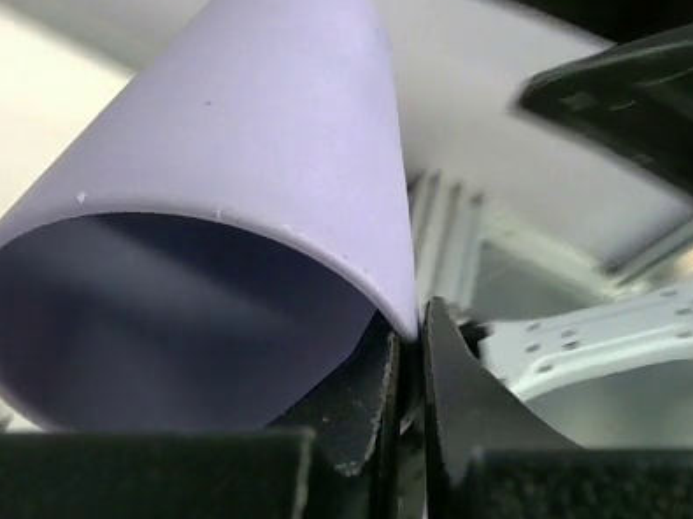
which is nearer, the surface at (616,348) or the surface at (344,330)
The surface at (344,330)
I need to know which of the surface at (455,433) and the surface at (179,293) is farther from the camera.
The surface at (179,293)
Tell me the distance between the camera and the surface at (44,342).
5.7 inches
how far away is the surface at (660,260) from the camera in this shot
32.6 inches
